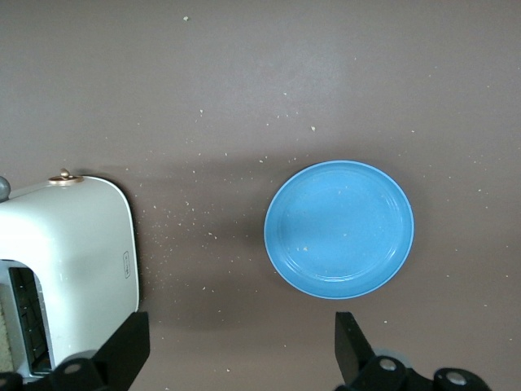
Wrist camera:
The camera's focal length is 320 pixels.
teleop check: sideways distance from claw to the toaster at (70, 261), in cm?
Close to 18.6 centimetres to the left.
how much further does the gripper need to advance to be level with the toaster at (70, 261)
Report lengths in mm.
153 millimetres.
